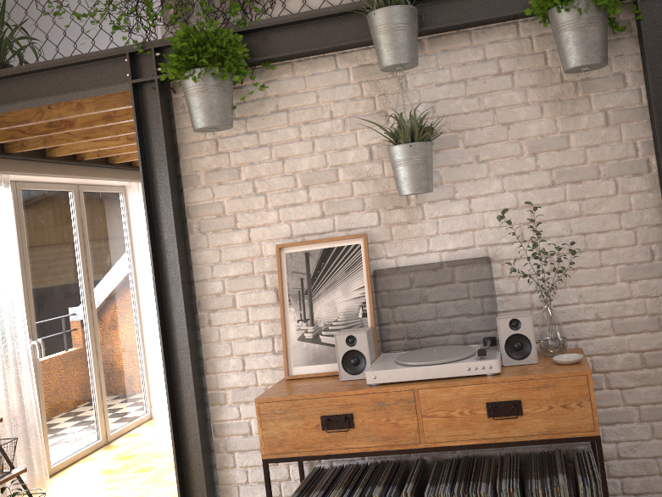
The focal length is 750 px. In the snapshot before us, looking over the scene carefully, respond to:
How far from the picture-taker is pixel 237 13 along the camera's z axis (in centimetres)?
333

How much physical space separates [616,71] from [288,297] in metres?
1.68

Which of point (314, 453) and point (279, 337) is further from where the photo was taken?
point (279, 337)

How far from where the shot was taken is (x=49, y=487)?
5.44 meters

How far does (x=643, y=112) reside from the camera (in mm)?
2970

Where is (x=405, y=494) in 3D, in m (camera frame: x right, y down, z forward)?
(0.28, 0.91, 2.85)

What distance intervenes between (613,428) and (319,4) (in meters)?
2.19

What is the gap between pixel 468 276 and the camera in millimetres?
3172

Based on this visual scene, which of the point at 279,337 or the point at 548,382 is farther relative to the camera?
the point at 279,337

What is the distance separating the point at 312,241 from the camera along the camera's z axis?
3292mm

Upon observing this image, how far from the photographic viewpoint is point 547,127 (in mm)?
3069

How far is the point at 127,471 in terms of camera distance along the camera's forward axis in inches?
227

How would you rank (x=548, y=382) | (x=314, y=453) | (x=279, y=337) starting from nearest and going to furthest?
(x=548, y=382), (x=314, y=453), (x=279, y=337)

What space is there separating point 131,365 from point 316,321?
441 cm

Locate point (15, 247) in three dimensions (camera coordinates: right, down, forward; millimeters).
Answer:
(-2198, -15, 5385)

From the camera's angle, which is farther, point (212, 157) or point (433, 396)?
point (212, 157)

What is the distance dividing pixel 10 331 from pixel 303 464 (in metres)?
2.72

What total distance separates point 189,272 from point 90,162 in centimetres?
315

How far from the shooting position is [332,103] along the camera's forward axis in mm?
3293

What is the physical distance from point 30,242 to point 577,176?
4445mm

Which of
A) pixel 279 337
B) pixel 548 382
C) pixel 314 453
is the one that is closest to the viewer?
pixel 548 382

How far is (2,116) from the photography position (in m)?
4.29

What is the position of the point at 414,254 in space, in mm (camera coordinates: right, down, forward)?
(363, 23, 3240)
